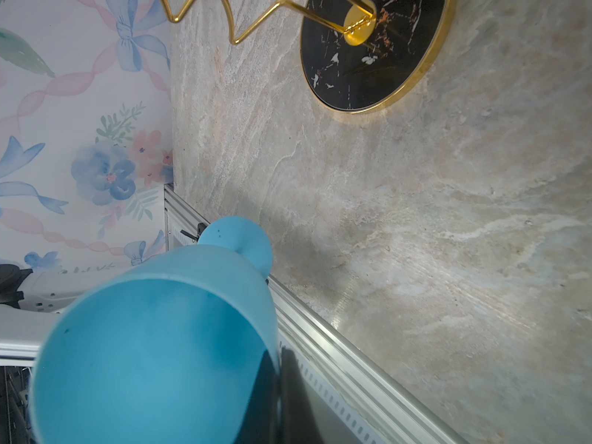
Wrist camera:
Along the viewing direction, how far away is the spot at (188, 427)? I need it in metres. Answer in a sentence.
The camera is separated from the spot at (188, 427) by 0.106 m.
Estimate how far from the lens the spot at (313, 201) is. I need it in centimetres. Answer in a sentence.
The range from the camera to the spot at (313, 201) is 36.2 cm.
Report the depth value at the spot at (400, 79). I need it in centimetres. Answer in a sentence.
The estimated depth of the spot at (400, 79) from the camera is 23.9 cm.
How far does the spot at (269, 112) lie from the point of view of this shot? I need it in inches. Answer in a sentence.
In this image, the depth of the spot at (269, 112) is roughly 15.0 in.
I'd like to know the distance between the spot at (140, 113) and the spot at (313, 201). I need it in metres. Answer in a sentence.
A string stretched from the spot at (140, 113) to the spot at (313, 201) would measure 0.516 m.
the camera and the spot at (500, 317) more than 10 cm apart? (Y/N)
Y
